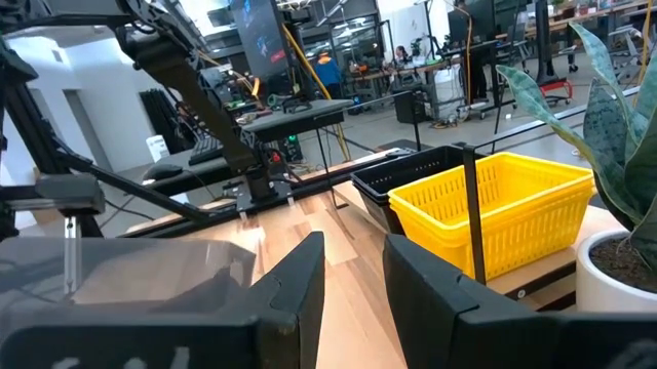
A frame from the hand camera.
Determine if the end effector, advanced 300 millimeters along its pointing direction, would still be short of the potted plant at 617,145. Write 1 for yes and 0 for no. 0
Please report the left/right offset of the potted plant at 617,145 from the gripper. right by 0.193 meters
